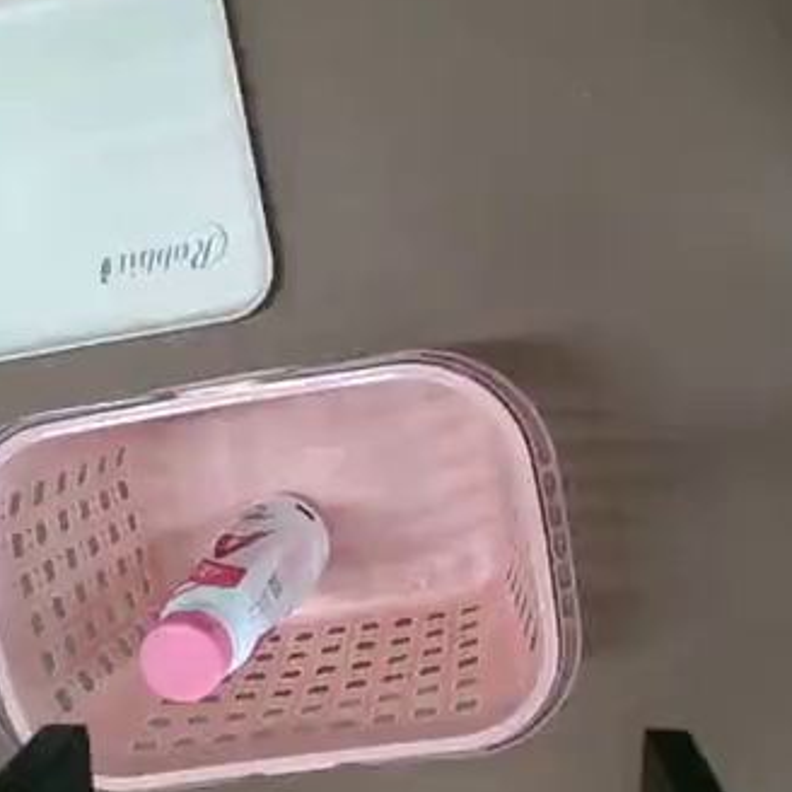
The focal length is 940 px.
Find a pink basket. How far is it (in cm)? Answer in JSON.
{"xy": [431, 643], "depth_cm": 56.3}
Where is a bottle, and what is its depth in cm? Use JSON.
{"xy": [264, 563], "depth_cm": 49.6}
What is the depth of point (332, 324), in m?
0.597
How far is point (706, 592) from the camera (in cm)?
60.8
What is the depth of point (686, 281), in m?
0.575
